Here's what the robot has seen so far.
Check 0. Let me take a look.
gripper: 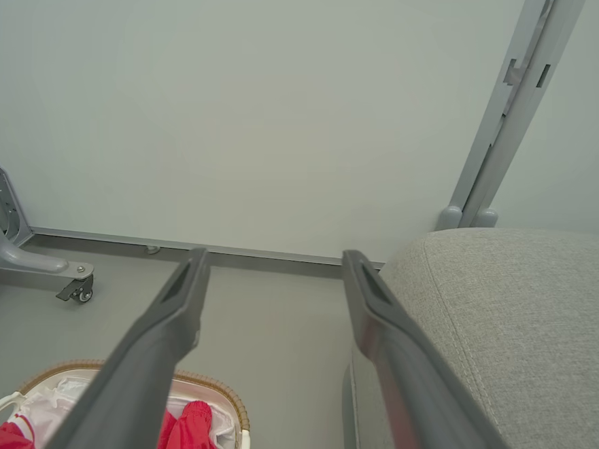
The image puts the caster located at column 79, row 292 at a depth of 65.7 cm.
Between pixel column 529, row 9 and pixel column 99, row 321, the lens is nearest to pixel column 529, row 9.
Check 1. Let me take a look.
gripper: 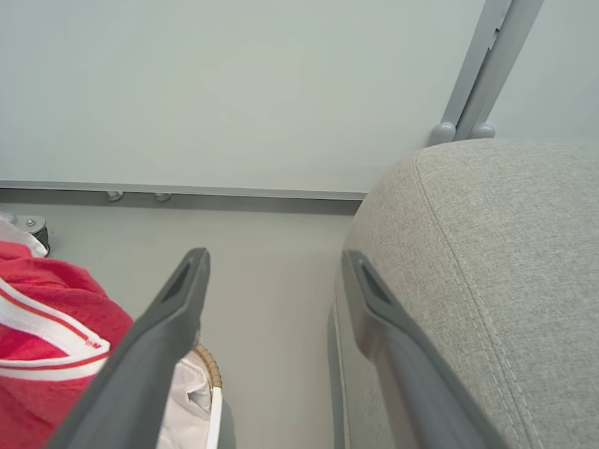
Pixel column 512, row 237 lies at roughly 24.2 cm from the camera.
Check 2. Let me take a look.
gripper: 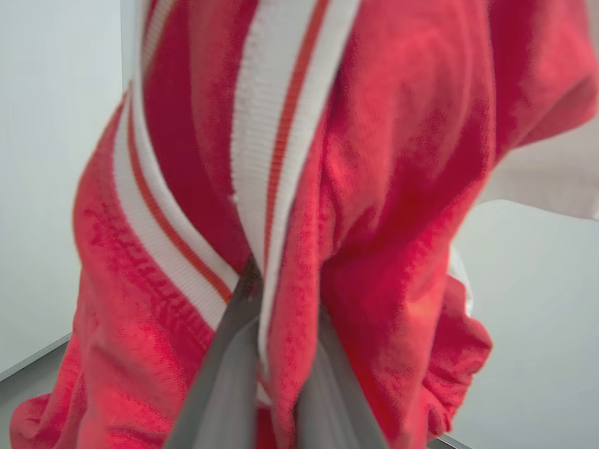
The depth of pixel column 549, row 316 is 50.8 cm.
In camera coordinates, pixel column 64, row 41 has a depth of 43.3 cm.
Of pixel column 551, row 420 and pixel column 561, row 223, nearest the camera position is pixel column 561, row 223.
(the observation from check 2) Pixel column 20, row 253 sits 48.3 cm from the camera.
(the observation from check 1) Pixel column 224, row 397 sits 46.1 cm from the camera.
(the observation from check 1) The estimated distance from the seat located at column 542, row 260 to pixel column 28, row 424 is 37.3 cm.
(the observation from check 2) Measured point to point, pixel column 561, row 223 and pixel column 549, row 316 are 14.1 cm apart.
